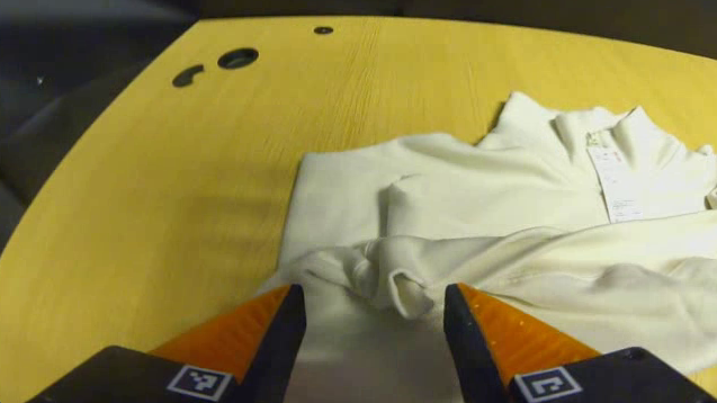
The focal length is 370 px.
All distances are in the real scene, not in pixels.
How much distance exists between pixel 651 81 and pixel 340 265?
0.457 meters

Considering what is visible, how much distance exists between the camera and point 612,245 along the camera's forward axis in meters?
0.199

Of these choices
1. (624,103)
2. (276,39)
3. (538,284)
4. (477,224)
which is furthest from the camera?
(276,39)

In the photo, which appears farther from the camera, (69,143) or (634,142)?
(69,143)

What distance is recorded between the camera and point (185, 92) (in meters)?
0.352

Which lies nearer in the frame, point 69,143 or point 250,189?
point 250,189

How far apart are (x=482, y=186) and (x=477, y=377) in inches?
7.13

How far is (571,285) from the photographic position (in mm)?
186

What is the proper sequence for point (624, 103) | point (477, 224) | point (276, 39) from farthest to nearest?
point (276, 39) > point (624, 103) > point (477, 224)

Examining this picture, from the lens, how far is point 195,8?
40.1 cm

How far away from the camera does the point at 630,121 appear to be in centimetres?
26.8

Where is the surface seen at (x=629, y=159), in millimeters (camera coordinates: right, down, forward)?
(237, -29, 251)

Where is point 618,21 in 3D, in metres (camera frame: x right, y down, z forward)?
(0.369, -0.266, 0.348)

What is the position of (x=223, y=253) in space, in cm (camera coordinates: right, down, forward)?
(-9.2, 4.4, 23.4)

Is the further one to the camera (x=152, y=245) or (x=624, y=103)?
(x=624, y=103)

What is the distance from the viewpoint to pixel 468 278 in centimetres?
18.9

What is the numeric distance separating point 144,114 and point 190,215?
0.573 ft

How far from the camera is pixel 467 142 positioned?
0.292 meters

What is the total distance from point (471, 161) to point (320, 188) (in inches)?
4.48

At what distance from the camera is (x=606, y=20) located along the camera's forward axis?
13.88 inches

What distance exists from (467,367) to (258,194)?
8.20 inches

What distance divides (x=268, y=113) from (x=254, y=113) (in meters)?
0.014

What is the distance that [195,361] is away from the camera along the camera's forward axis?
0.086 metres
